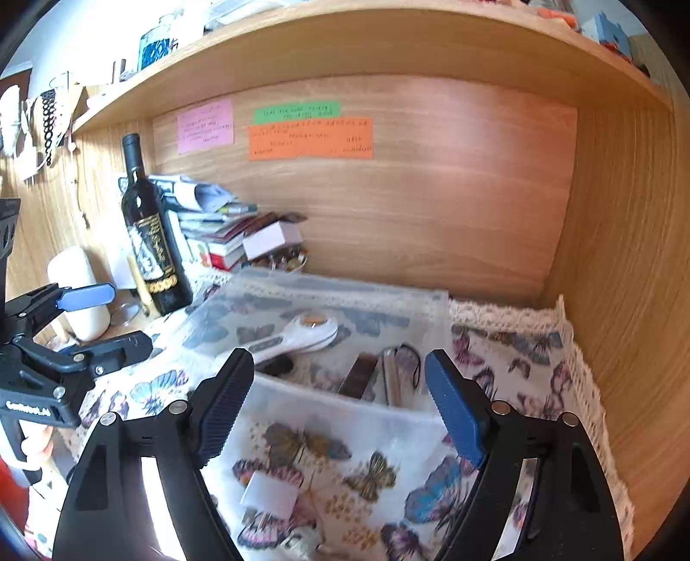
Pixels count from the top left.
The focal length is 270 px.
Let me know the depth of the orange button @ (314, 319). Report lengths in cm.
Approximately 30.3 centimeters.
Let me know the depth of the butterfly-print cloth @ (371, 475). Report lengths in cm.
18.1 centimeters from the camera.
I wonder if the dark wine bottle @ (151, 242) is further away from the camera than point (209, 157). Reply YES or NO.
NO
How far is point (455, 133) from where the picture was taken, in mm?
299 millimeters, roughly.
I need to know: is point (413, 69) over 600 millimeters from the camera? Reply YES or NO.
NO
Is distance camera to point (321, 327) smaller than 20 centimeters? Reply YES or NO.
NO
